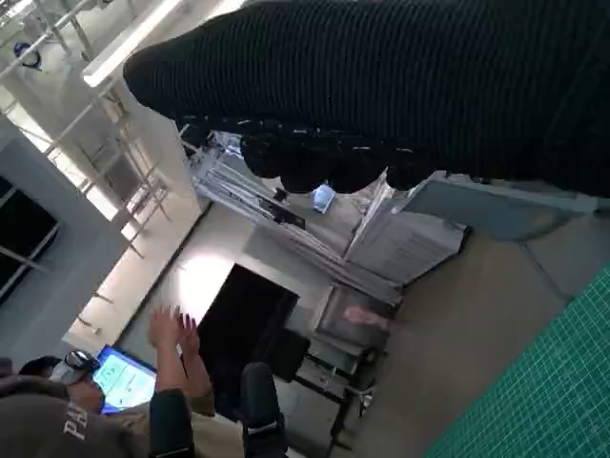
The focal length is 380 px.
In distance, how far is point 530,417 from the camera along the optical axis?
39.5 cm

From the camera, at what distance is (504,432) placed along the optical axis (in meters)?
0.420

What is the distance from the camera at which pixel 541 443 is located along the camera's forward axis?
36.4cm

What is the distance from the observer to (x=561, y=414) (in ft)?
1.170
